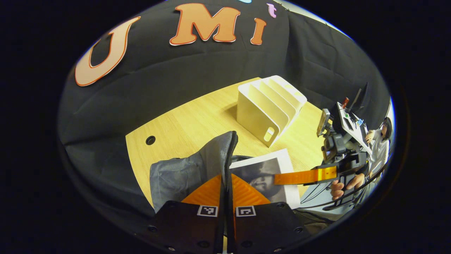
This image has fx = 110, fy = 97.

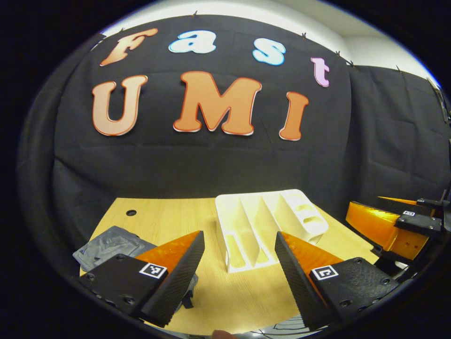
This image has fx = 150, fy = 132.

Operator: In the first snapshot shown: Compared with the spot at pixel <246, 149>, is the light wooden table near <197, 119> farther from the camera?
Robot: Yes.
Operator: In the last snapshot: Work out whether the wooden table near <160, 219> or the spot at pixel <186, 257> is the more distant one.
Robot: The wooden table near <160, 219>.
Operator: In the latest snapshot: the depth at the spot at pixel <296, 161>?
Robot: 80.2 cm.
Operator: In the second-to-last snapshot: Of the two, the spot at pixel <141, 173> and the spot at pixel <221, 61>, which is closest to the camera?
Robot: The spot at pixel <141, 173>.
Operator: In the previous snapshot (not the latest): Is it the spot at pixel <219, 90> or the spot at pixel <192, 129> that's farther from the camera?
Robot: The spot at pixel <219, 90>.
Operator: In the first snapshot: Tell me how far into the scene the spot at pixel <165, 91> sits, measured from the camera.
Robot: 48.3 cm.
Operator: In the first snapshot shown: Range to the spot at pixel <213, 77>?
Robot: 60.8 cm.
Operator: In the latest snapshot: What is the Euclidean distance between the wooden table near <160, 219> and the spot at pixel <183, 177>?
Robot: 25.7 cm.
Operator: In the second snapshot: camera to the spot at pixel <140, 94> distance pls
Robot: 52.6 cm.
